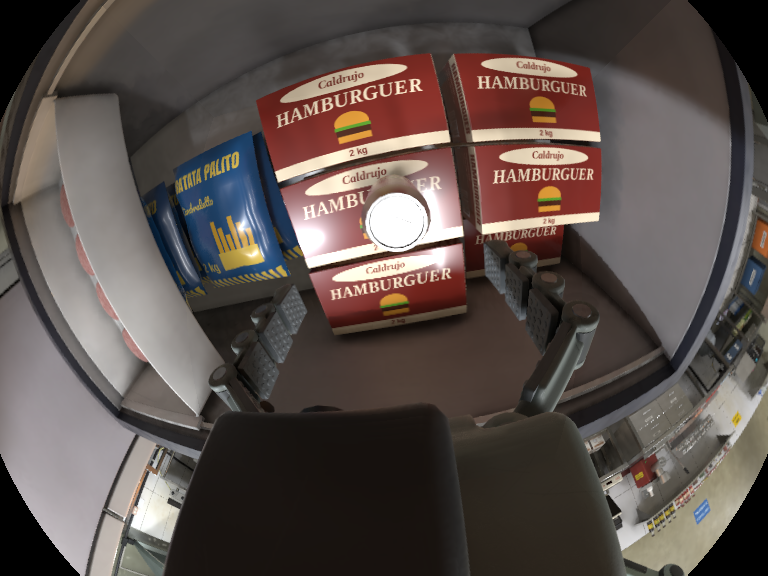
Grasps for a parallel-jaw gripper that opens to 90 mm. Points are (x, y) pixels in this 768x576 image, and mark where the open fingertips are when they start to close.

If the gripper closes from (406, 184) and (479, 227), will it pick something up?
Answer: No

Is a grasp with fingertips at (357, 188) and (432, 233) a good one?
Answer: Yes

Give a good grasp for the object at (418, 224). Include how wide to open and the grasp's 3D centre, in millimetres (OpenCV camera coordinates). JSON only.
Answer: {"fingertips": [[352, 218], [438, 206]], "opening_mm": 87, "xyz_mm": [11, -76, 242]}

